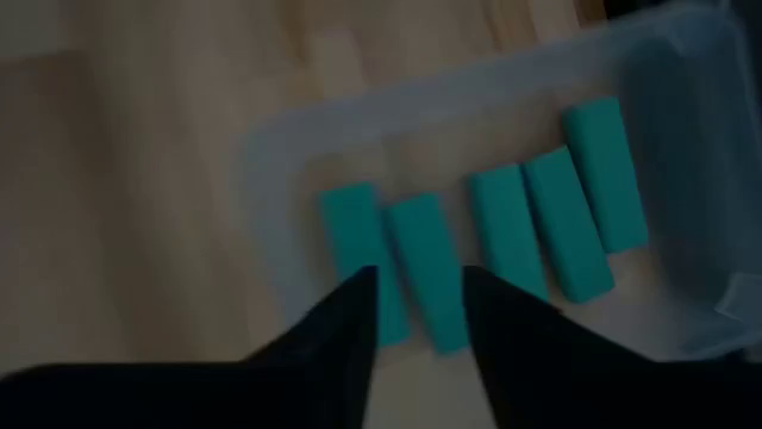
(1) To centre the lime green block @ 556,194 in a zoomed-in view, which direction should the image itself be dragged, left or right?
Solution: left
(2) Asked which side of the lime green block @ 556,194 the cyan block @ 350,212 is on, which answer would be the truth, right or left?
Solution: left
